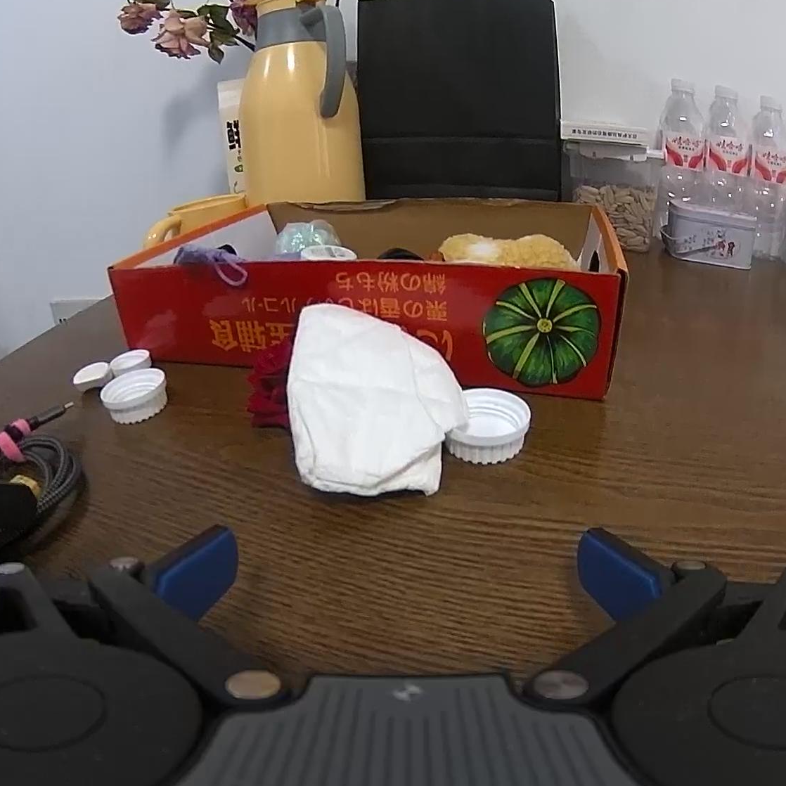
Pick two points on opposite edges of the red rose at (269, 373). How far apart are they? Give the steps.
True span ~ 4.3 cm
Opposite edges: (266, 427), (272, 344)
Apparent span = sqrt((272 - 266)**2 + (427 - 344)**2) = 83 px
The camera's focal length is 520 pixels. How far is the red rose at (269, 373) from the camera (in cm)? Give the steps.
Distance from the camera = focal length * true span / apparent span = 520 * 4.3 / 83 = 26.9 cm
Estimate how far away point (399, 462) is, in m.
0.204
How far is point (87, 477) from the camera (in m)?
0.229
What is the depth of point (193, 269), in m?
0.289
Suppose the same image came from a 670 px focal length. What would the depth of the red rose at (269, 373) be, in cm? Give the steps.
Distance from the camera = focal length * true span / apparent span = 670 * 4.3 / 83 = 34.7 cm
